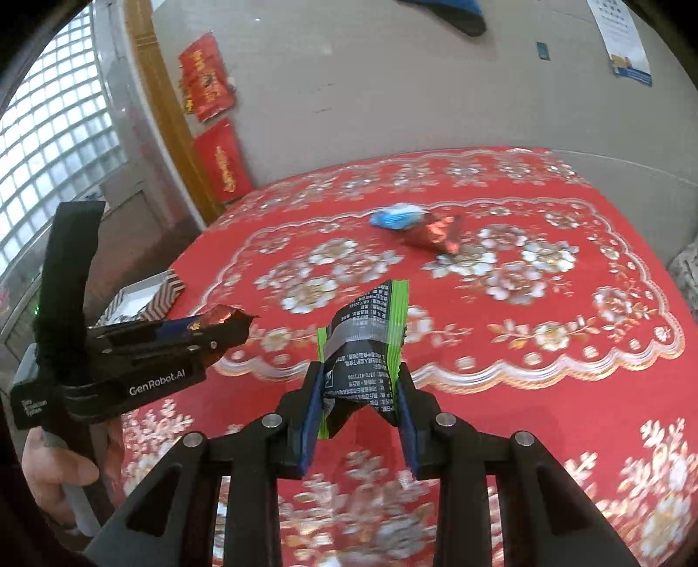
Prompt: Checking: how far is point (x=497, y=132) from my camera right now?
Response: It's roughly 48.0 cm from the lens.

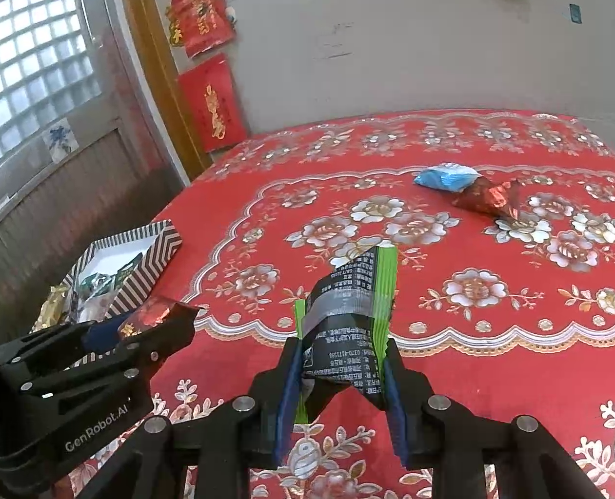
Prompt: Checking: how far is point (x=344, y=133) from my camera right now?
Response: It's roughly 56.6 cm from the lens.

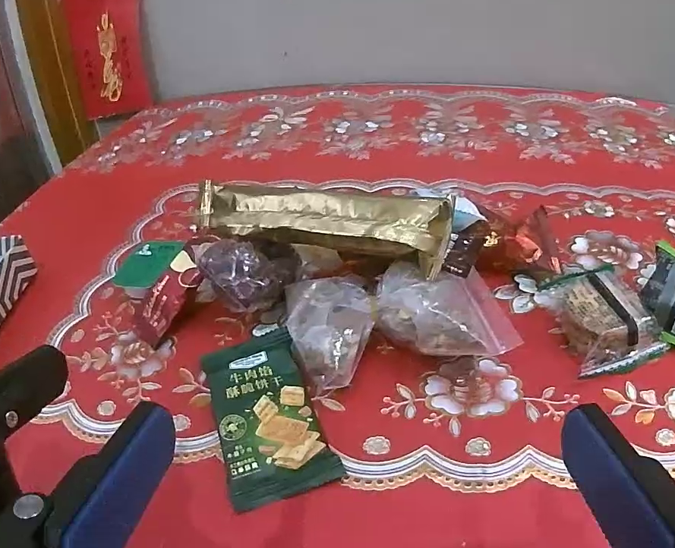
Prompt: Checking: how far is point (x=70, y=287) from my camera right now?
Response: It's roughly 33.3 cm from the lens.

